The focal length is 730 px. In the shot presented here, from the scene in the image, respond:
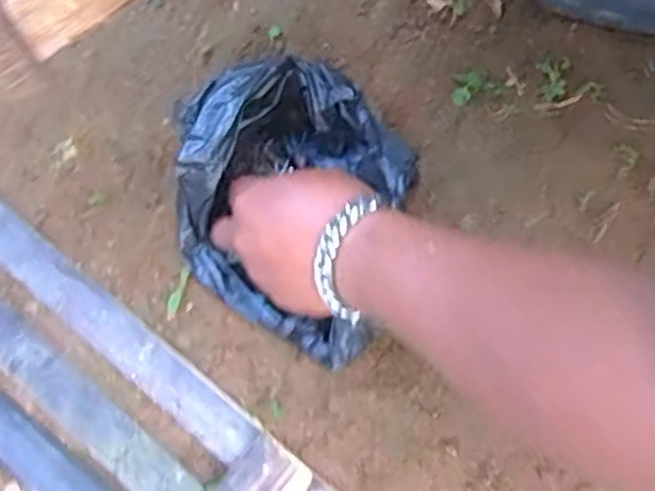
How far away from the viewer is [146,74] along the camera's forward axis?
0.593 metres

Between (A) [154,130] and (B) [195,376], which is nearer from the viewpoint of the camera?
(B) [195,376]

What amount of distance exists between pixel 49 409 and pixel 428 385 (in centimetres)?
25.3

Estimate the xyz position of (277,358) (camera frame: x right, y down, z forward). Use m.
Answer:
(-0.035, 0.079, 0.507)

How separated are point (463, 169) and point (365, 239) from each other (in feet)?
0.595

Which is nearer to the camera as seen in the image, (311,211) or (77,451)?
(311,211)

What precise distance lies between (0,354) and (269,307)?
0.613 feet

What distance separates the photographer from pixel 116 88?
589 millimetres

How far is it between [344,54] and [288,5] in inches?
2.62

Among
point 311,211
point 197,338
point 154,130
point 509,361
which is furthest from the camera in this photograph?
point 154,130

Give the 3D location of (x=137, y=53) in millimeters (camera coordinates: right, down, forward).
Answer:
(-152, -154, 598)

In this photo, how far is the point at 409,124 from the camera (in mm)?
562

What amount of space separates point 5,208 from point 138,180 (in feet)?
0.315

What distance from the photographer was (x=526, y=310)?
31.4 cm

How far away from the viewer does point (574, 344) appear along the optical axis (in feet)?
0.943

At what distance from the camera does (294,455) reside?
475 millimetres

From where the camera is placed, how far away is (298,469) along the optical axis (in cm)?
47.0

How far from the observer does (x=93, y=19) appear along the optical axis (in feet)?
1.275

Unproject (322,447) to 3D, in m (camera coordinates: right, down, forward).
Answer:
(-0.003, 0.135, 0.484)

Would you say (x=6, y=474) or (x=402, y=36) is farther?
(x=402, y=36)

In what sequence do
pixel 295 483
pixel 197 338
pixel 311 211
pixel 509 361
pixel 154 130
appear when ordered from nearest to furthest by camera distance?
1. pixel 509 361
2. pixel 311 211
3. pixel 295 483
4. pixel 197 338
5. pixel 154 130

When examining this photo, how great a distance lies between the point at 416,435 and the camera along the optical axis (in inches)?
19.06

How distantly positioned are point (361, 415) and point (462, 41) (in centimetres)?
31.0
